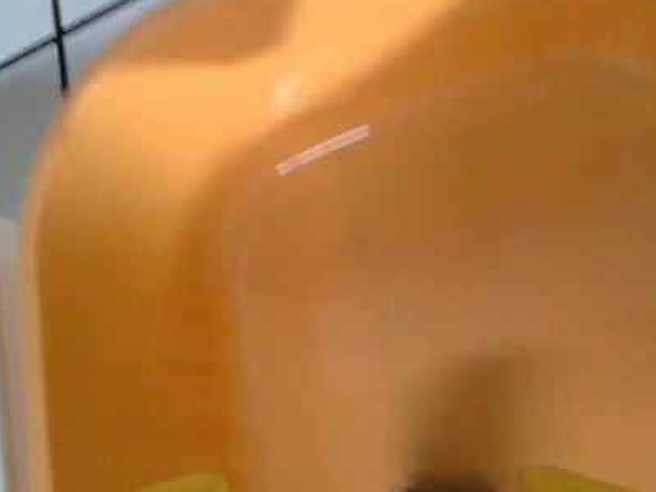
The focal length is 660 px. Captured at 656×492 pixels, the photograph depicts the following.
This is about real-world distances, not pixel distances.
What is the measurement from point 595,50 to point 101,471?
0.496ft

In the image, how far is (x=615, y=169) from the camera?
157mm

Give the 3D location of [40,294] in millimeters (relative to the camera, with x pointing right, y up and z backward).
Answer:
(-61, -10, -141)

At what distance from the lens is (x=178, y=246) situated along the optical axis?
0.597ft

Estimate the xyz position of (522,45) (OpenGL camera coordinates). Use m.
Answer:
(0.048, 0.050, -0.162)

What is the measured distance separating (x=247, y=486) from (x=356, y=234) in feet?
0.24

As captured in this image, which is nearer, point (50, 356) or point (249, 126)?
point (50, 356)

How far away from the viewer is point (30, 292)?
0.463 ft

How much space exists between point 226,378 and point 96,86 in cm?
8.4

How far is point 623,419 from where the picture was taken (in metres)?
0.15

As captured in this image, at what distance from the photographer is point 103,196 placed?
0.16m

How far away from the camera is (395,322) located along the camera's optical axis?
172 mm

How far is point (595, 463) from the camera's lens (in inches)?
5.75

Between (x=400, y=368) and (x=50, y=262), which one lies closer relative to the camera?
(x=50, y=262)

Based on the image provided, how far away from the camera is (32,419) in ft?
0.44

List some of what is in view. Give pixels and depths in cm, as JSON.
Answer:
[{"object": "orange tray", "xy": [520, 156], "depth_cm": 16.7}]

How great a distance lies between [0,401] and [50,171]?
0.167 ft
